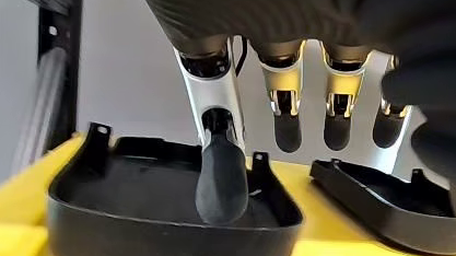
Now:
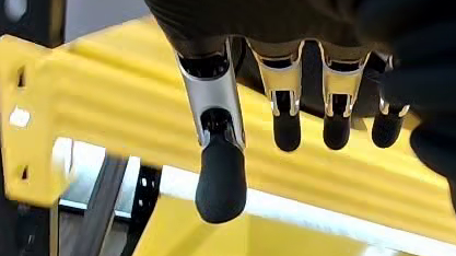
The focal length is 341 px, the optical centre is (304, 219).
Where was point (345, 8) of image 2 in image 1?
on the gripper
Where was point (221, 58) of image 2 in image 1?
on the gripper
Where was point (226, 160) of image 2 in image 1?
on the gripper
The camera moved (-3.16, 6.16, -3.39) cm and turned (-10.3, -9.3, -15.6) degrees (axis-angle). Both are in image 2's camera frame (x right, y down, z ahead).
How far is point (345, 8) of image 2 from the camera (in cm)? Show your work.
In image 1: it moves with the camera, so can't triangulate
Depth ~ 6.1 cm
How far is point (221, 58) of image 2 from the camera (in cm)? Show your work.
In image 1: it moves with the camera, so can't triangulate
Depth ~ 10.1 cm
